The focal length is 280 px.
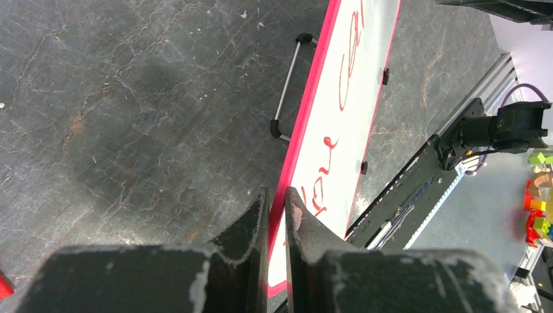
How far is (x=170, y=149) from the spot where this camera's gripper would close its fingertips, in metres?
0.210

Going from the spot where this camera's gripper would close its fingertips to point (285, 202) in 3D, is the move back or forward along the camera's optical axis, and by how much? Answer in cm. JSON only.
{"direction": "back", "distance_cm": 3.2}

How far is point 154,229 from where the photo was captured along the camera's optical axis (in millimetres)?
312

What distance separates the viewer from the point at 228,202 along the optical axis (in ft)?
1.161

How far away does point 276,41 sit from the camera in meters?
0.382

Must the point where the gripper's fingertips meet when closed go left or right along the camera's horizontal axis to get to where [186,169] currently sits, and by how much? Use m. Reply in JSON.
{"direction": "left", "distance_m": 0.108}

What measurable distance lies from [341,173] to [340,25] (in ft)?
0.492

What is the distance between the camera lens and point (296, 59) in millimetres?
398

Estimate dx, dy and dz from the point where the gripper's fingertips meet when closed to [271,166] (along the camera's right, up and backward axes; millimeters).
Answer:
(-10, 7, -233)

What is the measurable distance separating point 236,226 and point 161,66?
0.277 metres

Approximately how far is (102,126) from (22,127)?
0.062m

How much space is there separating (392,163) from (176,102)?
1.244ft

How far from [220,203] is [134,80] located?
169 mm

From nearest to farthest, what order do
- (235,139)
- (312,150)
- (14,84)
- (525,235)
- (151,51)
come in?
(312,150) < (14,84) < (151,51) < (235,139) < (525,235)

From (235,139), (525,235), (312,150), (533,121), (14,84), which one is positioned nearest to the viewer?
(312,150)

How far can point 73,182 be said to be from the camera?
27.4cm

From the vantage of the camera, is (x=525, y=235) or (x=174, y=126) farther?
(x=525, y=235)

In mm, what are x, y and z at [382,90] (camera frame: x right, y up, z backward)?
(177, 117, -488)

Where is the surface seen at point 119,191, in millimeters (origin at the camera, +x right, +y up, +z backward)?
(-169, -35, -294)

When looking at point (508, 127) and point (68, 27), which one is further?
point (508, 127)

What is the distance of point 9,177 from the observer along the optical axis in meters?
0.251

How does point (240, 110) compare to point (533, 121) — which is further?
point (533, 121)

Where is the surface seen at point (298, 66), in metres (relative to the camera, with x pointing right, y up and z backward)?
(0.025, 0.129, -0.400)

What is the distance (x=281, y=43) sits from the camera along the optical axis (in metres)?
0.385

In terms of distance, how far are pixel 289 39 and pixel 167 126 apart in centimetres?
20.6

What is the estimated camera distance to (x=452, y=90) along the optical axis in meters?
0.599

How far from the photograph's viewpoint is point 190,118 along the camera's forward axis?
328 mm
